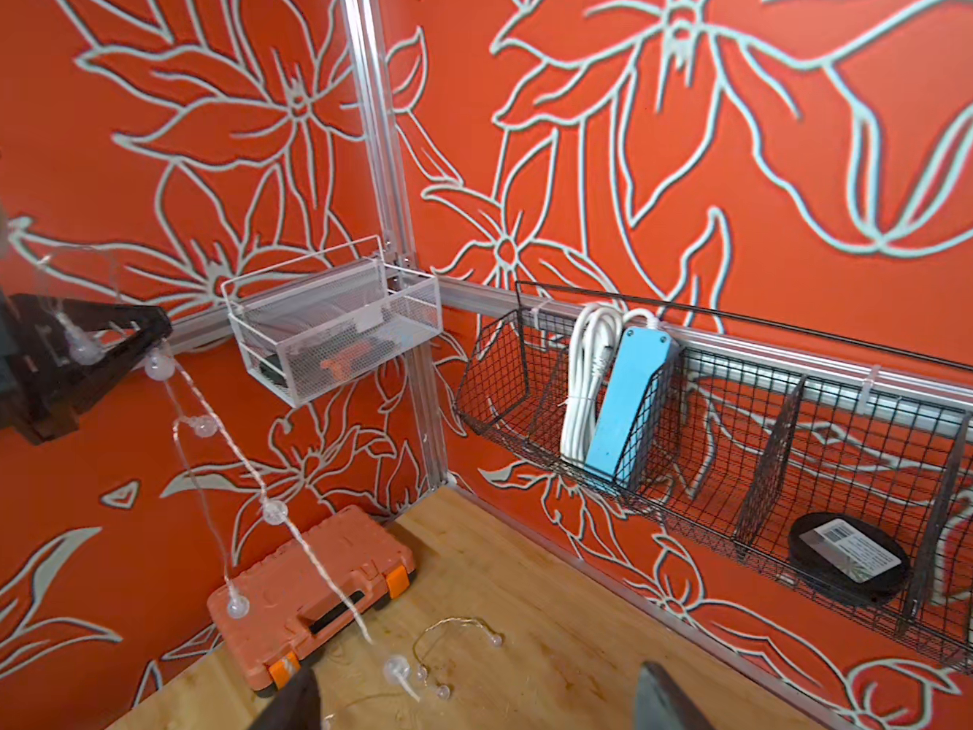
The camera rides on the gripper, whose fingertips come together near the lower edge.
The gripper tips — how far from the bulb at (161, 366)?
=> From the fingertips, the distance to the bulb at (161, 366) comes to 34.3 cm.
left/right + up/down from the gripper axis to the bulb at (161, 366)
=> To line the gripper up with the bulb at (161, 366) in its own frame, it should move 22.5 cm left and 3.9 cm down.
